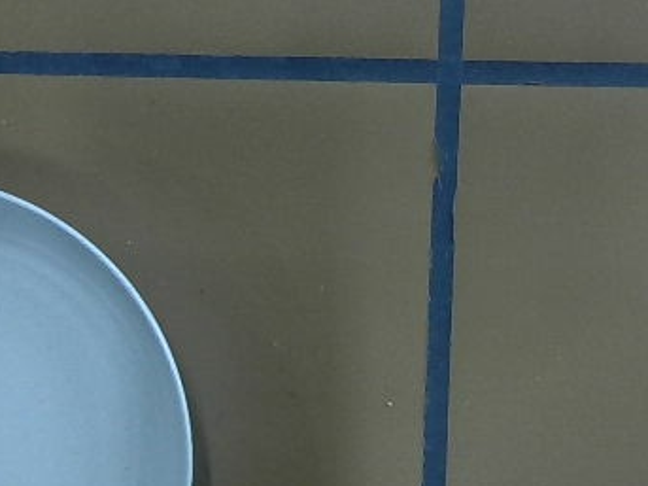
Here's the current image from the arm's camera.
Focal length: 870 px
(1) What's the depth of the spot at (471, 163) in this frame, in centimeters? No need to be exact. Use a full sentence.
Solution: The spot at (471, 163) appears at a camera distance of 37 centimetres.
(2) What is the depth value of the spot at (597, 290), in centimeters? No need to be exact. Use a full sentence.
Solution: In camera coordinates, the spot at (597, 290) has a depth of 36 centimetres.
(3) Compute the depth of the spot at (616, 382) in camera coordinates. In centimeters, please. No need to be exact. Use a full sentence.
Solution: The spot at (616, 382) has a depth from the camera of 36 centimetres.
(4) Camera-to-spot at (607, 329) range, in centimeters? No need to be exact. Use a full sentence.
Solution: From the lens, the spot at (607, 329) is about 36 centimetres away.
